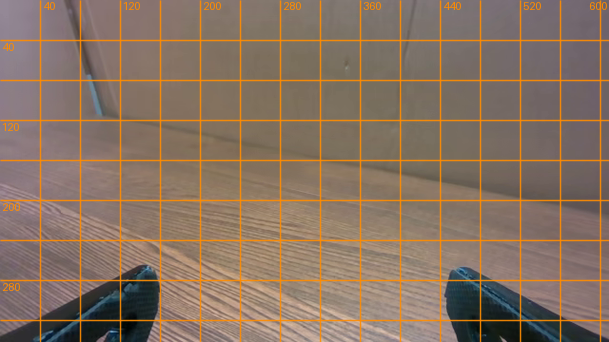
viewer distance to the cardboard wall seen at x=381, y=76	55.0 centimetres.
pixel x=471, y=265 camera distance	37.9 centimetres.
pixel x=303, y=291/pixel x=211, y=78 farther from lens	Pixel x=211, y=78.
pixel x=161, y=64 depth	76.7 centimetres.
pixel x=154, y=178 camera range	57.3 centimetres.
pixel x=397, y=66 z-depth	53.1 centimetres.
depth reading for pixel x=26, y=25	77.6 centimetres.
